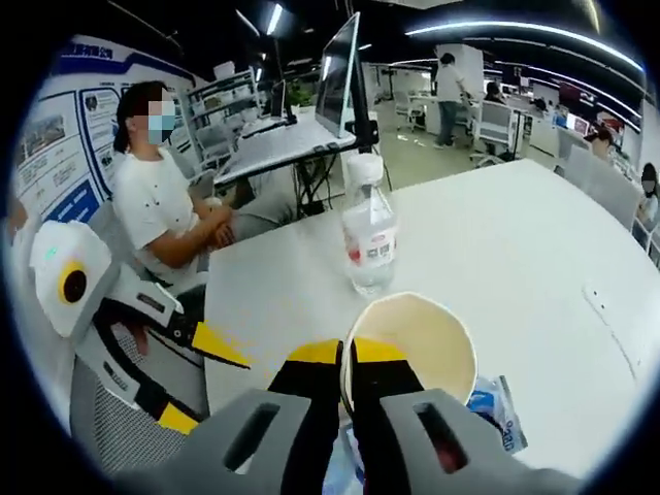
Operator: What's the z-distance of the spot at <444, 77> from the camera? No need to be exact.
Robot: 2.6 meters
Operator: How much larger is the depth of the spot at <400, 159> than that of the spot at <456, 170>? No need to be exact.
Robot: 0.4 meters
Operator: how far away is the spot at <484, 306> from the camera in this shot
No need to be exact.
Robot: 0.2 meters
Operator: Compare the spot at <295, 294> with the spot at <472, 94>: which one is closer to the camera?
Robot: the spot at <295, 294>
